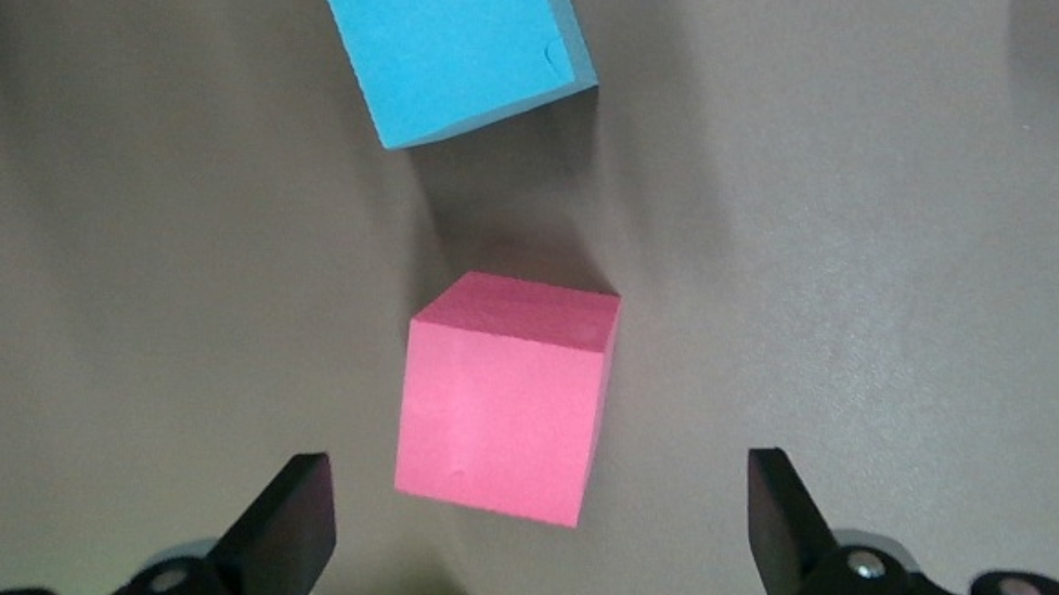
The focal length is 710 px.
Does the cube near <508, 354> surpass 3.9 in in width?
nope
